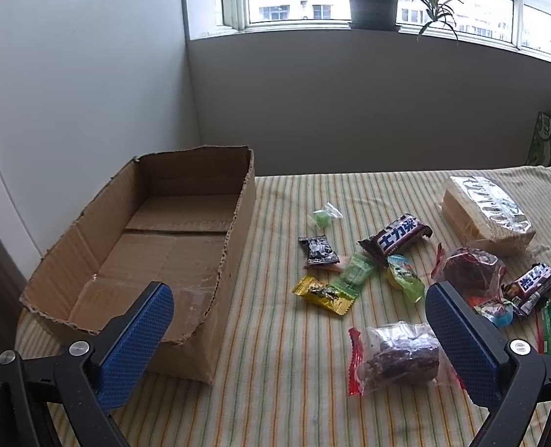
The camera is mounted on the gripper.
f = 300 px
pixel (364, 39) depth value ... 0.63 m.
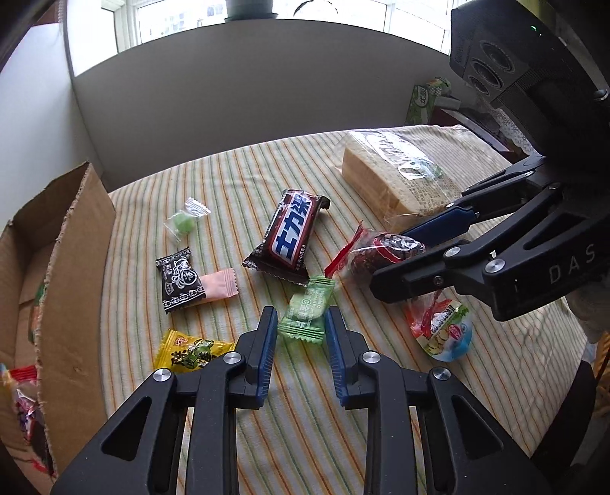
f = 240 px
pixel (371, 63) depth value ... 0.55 m.
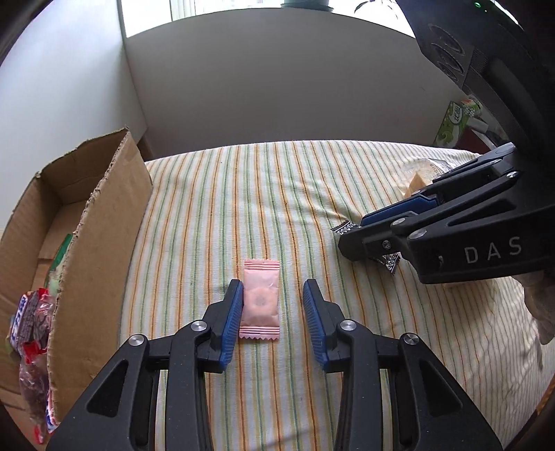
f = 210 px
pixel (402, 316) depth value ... 0.11 m.
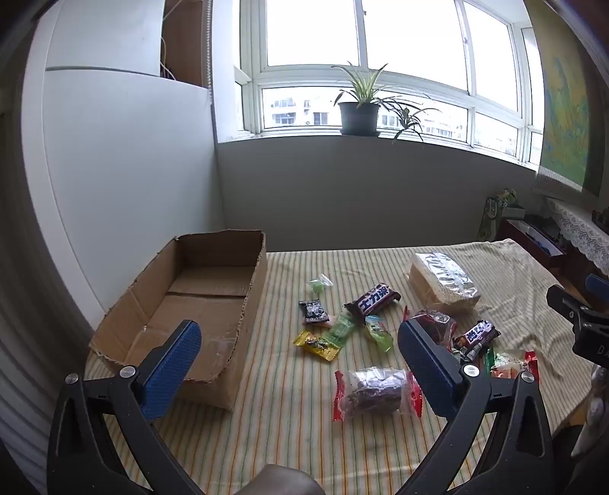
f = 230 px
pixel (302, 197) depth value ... 0.80 m.
